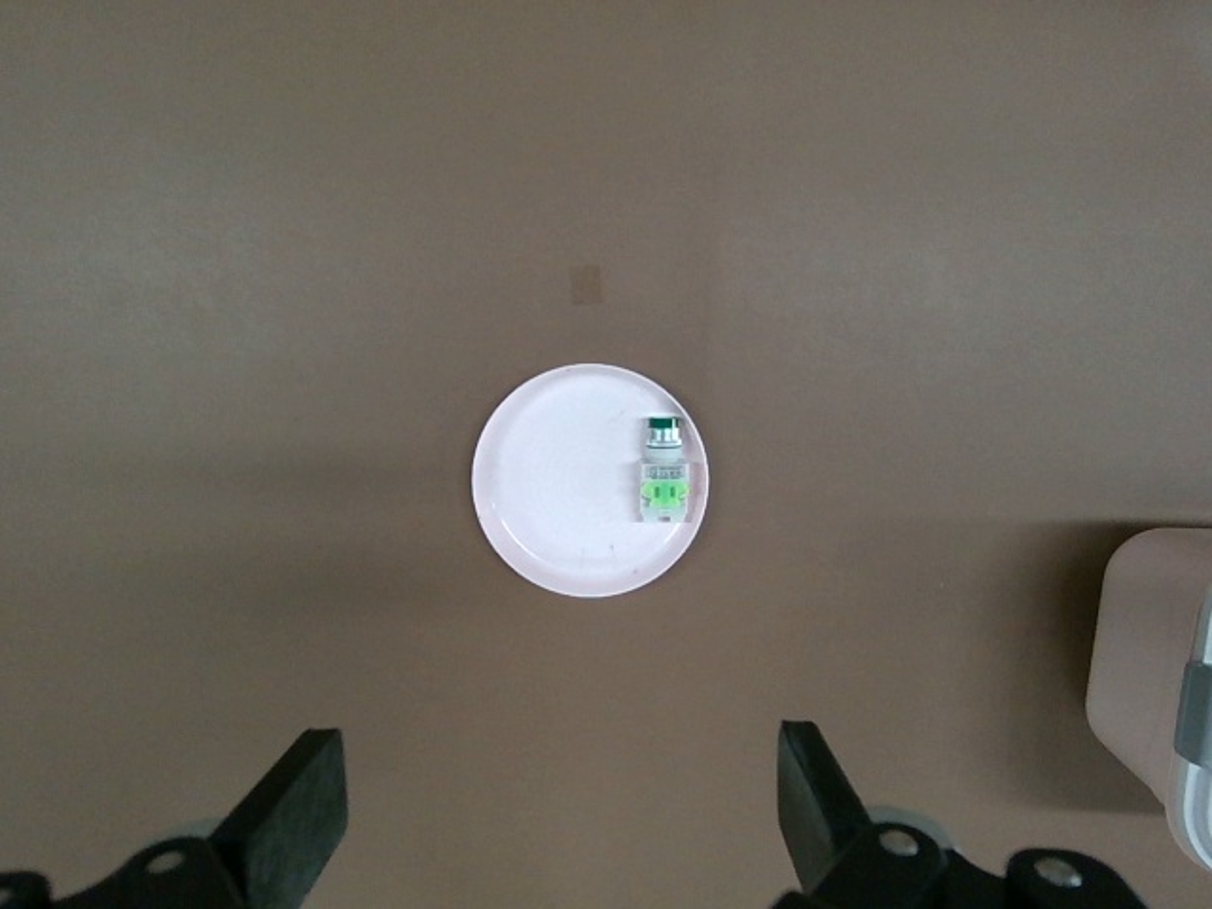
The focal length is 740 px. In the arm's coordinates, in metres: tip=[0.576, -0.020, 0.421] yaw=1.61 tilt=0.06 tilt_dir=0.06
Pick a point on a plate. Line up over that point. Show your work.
Plate: pixel (561, 504)
Spot straight below the gripper: (598, 461)
Error right in the image ≈ -0.030 m
Error up in the image ≈ -0.035 m
Image right, in the arm's axes = (cos(yaw), sin(yaw)) = (cos(1.61), sin(1.61)) = (-0.039, 0.999)
Image up, in the arm's axes = (-sin(yaw), cos(yaw)) = (-0.999, -0.039)
Move = error right * image right + error up * image up = -0.030 * (-0.039, 0.999) + (-0.035) * (-0.999, -0.039) = (0.036, -0.029) m
Goal = tip + move = (0.576, -0.020) + (0.036, -0.029) = (0.612, -0.049) m
Length of the move = sqrt(0.036^2 + (-0.029)^2) = 0.046 m
Lined up to begin with (within 0.02 m)? 0.046 >= 0.02, so no
